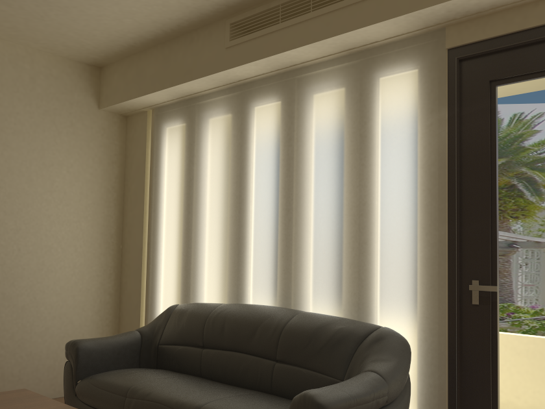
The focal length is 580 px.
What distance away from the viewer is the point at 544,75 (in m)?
3.02

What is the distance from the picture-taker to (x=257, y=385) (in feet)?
11.5

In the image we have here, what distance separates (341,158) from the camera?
3.78 m

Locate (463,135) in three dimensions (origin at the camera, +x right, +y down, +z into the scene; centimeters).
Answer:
(108, -39, 327)

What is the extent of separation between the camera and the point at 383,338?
3143 millimetres

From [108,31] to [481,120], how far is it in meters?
2.94

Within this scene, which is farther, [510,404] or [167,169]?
[167,169]

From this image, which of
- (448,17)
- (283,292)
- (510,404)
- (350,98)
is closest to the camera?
(510,404)

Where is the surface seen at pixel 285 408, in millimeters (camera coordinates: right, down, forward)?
(66, 1068, 2982)

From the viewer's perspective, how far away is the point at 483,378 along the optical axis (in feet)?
10.1

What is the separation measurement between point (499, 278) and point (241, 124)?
2249 millimetres

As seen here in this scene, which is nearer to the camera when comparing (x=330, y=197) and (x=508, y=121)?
(x=508, y=121)

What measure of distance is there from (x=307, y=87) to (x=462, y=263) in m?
1.63

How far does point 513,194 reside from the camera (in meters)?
3.08

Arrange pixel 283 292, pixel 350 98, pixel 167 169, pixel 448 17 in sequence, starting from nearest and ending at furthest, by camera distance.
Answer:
1. pixel 448 17
2. pixel 350 98
3. pixel 283 292
4. pixel 167 169

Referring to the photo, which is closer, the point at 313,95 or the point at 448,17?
the point at 448,17

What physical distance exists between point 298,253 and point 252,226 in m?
0.49

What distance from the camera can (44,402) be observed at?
2.91 meters

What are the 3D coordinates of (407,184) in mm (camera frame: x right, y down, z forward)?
(801, -117, 3437)

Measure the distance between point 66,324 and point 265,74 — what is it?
280 centimetres

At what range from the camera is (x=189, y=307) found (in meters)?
4.24

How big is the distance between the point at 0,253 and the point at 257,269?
7.08 ft

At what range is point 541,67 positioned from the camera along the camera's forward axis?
119 inches
